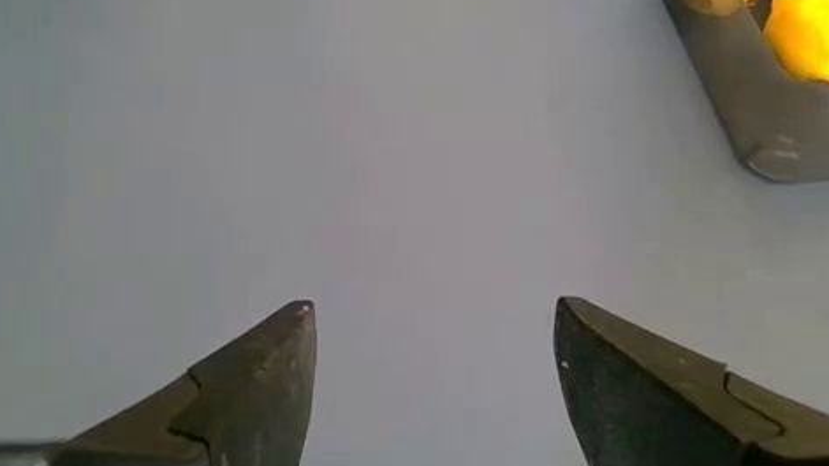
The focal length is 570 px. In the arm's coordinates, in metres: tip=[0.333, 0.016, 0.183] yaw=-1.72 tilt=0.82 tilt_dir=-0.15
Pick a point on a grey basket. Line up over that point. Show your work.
Grey basket: at (814, 132)
Going straight down, the gripper lands at: (399, 444)
Offset right in the image ≈ 0.219 m
Offset up in the image ≈ 0.149 m
Image right, in the arm's axes = (cos(yaw), sin(yaw)) = (cos(-1.72), sin(-1.72)) = (-0.149, -0.989)
Image up, in the arm's axes = (-sin(yaw), cos(yaw)) = (0.989, -0.149)
Move = offset right × image right + offset up × image up = 0.219 × (-0.149, -0.989) + 0.149 × (0.989, -0.149) = (0.115, -0.239) m
Target = tip + move = (0.333, 0.016) + (0.115, -0.239) = (0.448, -0.223) m
Distance to move = √(0.115² + (-0.239)²) = 0.265 m
Already lined up (within 0.02 m)? 0.265 ≥ 0.02, so no
